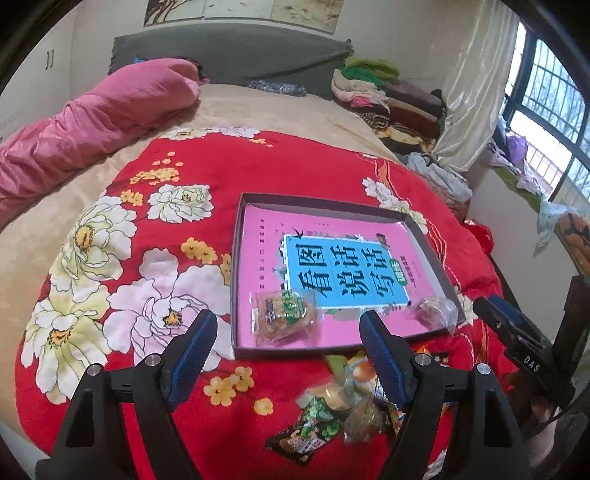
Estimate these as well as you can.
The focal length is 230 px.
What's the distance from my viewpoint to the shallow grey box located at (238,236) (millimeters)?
About 279 mm from the camera.
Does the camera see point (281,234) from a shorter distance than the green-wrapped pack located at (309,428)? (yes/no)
No.
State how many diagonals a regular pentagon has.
A regular pentagon has five diagonals.
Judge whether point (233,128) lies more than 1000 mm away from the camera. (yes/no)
No.
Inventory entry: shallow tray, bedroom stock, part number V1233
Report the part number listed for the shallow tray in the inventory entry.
The part number listed is V1233.
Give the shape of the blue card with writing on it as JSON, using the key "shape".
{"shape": "rectangle"}
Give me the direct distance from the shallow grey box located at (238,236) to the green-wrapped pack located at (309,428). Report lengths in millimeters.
The distance is about 226 mm.
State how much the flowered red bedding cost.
Can't tell from the photo.
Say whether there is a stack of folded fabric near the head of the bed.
Yes, there is.
